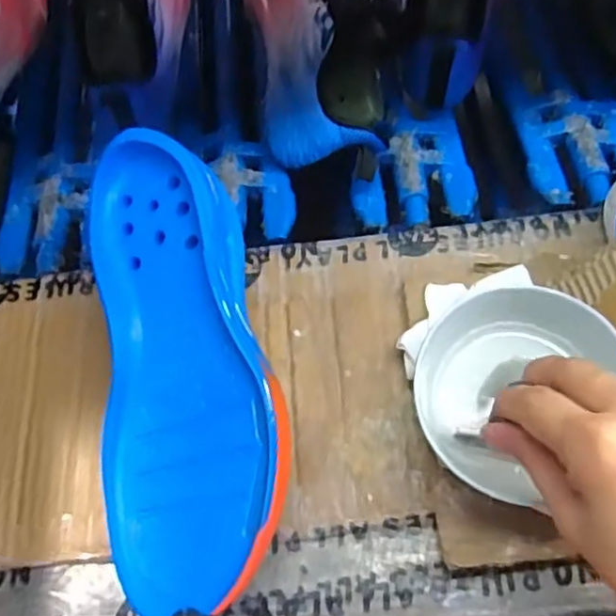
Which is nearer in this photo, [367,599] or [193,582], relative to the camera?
[193,582]

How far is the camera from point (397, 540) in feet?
1.21

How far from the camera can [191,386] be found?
0.36m

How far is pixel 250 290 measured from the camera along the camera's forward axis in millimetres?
427

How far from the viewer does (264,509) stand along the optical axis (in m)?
0.32

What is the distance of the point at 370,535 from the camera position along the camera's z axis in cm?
37.1

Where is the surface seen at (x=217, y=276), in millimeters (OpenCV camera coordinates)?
(-49, -18, 353)

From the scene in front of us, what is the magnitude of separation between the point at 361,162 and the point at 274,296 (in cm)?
12.6

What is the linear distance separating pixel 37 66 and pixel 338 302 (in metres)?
0.38

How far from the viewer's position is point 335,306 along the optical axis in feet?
1.38

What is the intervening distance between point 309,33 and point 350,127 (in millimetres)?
86

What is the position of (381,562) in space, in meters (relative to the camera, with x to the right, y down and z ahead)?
(0.041, 0.139, 0.365)

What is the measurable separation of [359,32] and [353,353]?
246mm

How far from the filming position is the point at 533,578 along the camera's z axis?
0.35 m

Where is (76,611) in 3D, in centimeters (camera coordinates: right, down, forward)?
(-12.6, 16.6, 37.5)

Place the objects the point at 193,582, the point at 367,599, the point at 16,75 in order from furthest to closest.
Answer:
the point at 16,75 → the point at 367,599 → the point at 193,582

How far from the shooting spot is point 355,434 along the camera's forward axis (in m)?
0.39

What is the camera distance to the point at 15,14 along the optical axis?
571 millimetres

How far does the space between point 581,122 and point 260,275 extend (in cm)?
28.2

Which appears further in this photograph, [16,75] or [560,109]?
[16,75]

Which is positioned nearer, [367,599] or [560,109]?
[367,599]

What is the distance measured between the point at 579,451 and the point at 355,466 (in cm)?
16.8

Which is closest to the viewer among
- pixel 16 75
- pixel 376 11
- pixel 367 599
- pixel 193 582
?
pixel 193 582
